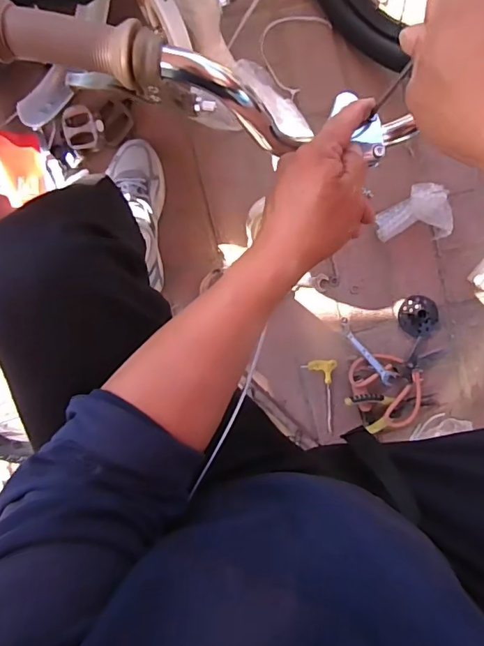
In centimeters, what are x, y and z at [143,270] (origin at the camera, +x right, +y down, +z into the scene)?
(-8.8, -4.7, 41.4)

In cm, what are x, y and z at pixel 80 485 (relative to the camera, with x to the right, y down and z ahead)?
(-10.0, 10.1, 28.7)

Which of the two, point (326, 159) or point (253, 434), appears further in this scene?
point (253, 434)

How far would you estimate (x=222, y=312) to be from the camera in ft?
1.170

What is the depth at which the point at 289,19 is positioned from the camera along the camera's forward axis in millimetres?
786

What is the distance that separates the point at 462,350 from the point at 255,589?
2.443 ft

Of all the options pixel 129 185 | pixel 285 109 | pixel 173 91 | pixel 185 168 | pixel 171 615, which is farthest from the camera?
pixel 185 168

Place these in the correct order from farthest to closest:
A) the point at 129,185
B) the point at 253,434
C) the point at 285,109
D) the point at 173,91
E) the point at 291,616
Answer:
the point at 129,185 > the point at 285,109 > the point at 253,434 > the point at 173,91 > the point at 291,616

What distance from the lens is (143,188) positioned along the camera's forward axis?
0.749 m

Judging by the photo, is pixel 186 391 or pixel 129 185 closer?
pixel 186 391

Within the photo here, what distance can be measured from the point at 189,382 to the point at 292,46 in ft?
2.314

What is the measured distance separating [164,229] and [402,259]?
442 millimetres

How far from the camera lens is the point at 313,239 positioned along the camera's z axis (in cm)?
35.5

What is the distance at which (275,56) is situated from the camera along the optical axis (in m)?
0.799

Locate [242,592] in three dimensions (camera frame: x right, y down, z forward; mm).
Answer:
(0, 155, 266)

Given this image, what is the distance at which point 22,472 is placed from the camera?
31.9 cm

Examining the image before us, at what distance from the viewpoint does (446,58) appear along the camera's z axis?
23.9 centimetres

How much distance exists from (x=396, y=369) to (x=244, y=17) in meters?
0.664

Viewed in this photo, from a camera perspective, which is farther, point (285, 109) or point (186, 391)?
point (285, 109)

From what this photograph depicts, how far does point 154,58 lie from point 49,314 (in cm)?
19.5

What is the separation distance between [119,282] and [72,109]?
0.507m

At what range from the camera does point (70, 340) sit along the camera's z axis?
36.4 centimetres

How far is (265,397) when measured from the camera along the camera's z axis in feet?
2.761
